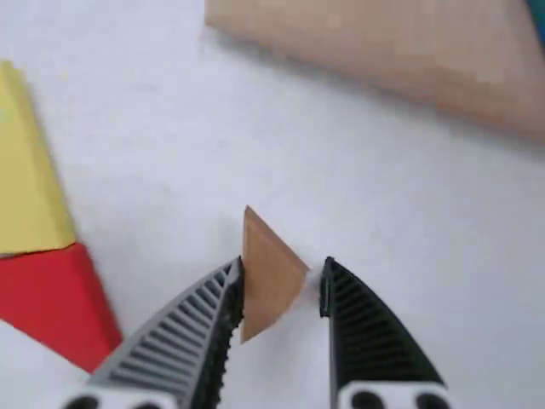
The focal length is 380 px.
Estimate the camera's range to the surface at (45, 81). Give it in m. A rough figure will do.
About 0.14 m.
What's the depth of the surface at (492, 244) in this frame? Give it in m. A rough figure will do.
0.13 m, roughly.
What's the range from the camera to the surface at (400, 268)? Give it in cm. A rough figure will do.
Depth: 14 cm.
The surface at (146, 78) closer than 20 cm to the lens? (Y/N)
Y
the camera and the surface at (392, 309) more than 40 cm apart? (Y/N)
N
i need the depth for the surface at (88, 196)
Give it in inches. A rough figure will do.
Roughly 6 in.
